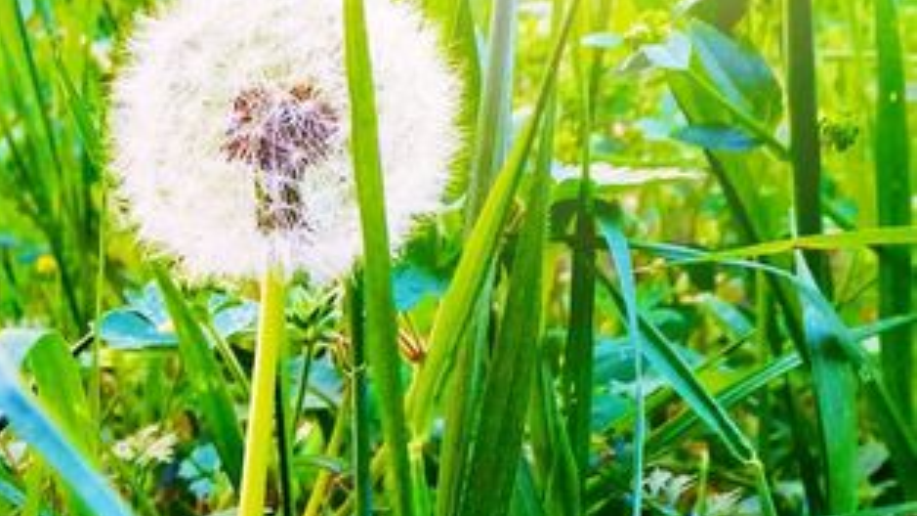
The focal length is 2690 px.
At what distance from the camera does the thin grass stalk at [361, 499] appear? Report lengths in m. Reply in plain English.
The estimated depth of the thin grass stalk at [361, 499] from the camera is 0.345 m.
Find the depth of the dandelion seed. Report lengths in m. Reply in plain English.
Seen from the camera, the dandelion seed lies at a depth of 0.360 m.
From this vantage point, how far off is the green grass blade at [493, 435]? Report lengths in m. Reply in plain English.
The green grass blade at [493, 435] is at a depth of 0.354 m.
Quick sanity check: the dandelion stem more than 0.78 m out from the camera?
nope
What's the distance between the dandelion seed at [273, 124] and the green grass blade at [493, 435]? Report lengths in m. Reply in plain English.
The actual distance between the dandelion seed at [273, 124] and the green grass blade at [493, 435] is close to 0.051 m.
